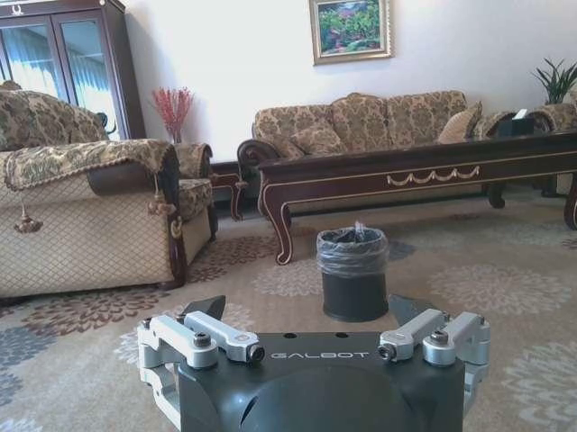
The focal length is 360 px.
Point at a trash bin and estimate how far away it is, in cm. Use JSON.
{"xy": [352, 254], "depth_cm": 110.3}
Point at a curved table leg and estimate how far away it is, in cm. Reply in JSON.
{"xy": [498, 198], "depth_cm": 245.5}
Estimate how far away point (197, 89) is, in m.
3.59
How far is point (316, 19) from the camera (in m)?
3.47
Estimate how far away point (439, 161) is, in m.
1.71
